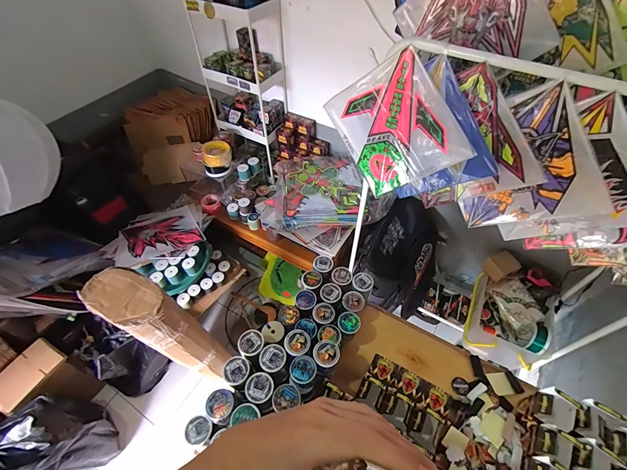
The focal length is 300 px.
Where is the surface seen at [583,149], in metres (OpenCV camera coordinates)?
(0.594, -0.188, 0.669)

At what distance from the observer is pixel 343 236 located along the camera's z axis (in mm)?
1302

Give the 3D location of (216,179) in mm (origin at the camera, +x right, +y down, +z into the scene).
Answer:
(-476, -272, 1499)

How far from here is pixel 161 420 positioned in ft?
4.524

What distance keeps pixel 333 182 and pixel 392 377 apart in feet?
2.944

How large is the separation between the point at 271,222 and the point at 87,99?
1.209 metres

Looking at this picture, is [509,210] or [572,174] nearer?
[572,174]

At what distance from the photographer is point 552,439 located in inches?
24.15

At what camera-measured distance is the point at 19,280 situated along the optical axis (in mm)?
1084

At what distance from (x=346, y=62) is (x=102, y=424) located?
1741 millimetres

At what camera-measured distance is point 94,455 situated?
1.162m

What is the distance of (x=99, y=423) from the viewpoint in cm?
117.7

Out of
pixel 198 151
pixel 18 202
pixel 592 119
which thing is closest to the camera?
pixel 592 119

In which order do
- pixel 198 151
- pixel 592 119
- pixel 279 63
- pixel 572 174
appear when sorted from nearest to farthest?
1. pixel 592 119
2. pixel 572 174
3. pixel 279 63
4. pixel 198 151

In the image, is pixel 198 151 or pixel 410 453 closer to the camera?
pixel 410 453

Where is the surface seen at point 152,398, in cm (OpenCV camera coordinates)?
(-76.6, 77.6, 144.4)

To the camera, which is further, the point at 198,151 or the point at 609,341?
the point at 198,151

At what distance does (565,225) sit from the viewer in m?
0.811

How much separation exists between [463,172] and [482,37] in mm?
385

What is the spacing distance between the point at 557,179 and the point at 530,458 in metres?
0.619

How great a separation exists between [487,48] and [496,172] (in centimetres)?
37.4

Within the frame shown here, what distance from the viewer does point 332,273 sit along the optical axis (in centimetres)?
82.6

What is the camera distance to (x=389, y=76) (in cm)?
80.2
